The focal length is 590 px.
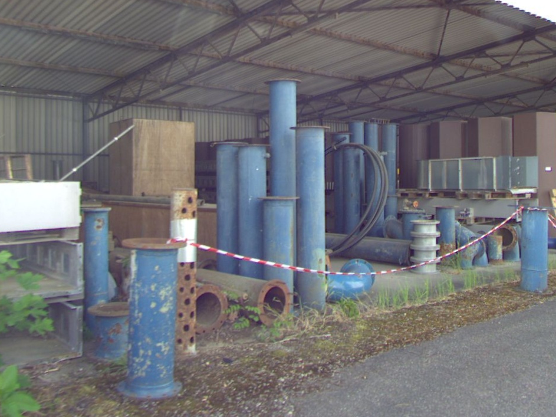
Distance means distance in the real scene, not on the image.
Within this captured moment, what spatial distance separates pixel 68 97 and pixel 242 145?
14.0 m

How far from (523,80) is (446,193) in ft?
39.4

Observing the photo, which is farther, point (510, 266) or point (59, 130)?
point (59, 130)

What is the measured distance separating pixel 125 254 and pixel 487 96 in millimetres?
20691

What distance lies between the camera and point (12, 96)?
17.5 meters

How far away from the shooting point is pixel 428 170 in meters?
12.7

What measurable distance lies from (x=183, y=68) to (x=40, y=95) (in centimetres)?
484

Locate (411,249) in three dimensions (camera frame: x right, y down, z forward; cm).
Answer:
(205, 59, 921)

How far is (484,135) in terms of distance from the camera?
1295cm

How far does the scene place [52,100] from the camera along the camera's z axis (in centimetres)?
1829

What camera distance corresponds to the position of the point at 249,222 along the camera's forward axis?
6.50 m

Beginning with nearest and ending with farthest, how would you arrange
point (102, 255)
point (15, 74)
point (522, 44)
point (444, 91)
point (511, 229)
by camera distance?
point (102, 255), point (511, 229), point (15, 74), point (522, 44), point (444, 91)

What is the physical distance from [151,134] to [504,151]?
787 centimetres

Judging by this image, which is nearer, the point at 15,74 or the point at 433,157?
the point at 433,157

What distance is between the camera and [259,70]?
18.1m

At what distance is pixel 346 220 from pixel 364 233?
41 cm

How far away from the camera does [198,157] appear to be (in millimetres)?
20916

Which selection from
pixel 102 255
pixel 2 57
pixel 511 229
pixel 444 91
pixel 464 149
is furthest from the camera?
pixel 444 91

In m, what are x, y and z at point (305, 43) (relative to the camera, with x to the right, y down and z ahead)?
(0.74, -4.31, 15.64)

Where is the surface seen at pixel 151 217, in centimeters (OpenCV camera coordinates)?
(-190, 12, 868)

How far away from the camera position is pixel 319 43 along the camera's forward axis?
15733 mm

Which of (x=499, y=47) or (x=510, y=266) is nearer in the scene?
(x=510, y=266)

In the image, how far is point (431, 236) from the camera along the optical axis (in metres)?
8.92
